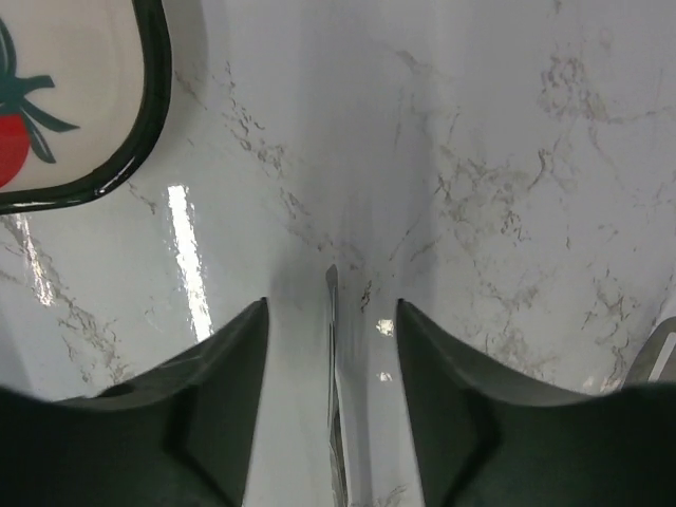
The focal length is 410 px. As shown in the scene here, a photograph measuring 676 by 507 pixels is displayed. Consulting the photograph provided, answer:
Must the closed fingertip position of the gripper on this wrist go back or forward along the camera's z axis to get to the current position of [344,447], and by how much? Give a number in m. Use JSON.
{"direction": "forward", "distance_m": 0.032}

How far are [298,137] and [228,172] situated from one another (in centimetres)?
2.8

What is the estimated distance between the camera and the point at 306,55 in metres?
0.13

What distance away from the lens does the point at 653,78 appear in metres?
0.14

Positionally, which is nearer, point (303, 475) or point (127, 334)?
point (127, 334)

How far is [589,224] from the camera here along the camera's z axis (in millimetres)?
153

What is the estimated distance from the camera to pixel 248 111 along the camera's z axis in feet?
0.46

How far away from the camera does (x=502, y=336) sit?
6.54 inches

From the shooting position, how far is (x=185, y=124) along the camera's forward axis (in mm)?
140

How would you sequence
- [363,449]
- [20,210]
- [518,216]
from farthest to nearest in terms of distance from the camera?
[363,449] → [518,216] → [20,210]

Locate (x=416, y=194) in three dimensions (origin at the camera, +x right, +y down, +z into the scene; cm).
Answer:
(2.9, -2.1, 14.9)

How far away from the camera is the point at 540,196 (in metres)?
0.15

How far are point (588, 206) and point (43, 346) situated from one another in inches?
8.60

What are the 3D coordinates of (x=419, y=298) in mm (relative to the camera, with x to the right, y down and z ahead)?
(33, 17, 161)

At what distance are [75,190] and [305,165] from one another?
0.07m

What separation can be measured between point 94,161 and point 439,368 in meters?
0.12

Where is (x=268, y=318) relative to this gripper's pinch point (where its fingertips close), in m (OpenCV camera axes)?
(-0.024, 0.004, 0.010)

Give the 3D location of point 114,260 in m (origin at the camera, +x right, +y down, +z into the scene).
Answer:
(-0.083, 0.002, 0.154)

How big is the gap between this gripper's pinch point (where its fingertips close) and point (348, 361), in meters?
0.03

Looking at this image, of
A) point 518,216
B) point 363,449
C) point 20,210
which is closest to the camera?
point 20,210

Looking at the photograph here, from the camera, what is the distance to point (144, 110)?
0.12m

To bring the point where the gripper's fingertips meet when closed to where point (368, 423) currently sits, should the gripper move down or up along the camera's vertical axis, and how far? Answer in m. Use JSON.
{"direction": "down", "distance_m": 0.052}

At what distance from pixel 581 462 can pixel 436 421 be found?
5.3 cm

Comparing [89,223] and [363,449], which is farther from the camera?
[363,449]

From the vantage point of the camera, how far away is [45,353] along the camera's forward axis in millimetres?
166

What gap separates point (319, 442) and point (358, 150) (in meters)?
0.12

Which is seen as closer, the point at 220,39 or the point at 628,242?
the point at 220,39
